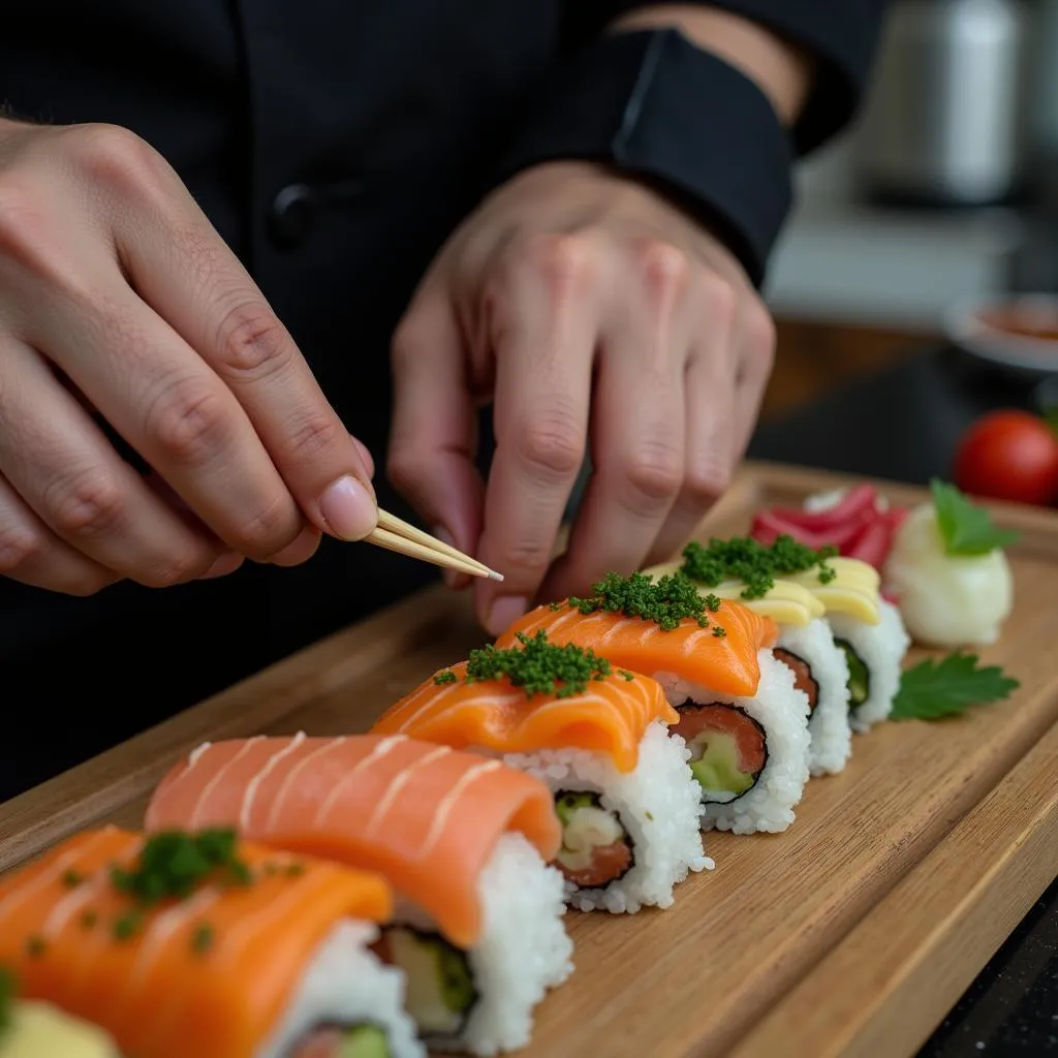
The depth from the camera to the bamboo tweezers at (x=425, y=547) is 16.0 in.
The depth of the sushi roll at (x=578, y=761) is 14.7 in.
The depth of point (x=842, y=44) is 20.3 in.
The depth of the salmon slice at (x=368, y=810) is 13.3 in.
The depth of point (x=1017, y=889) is 14.8 in.
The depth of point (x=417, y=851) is 13.1 in.
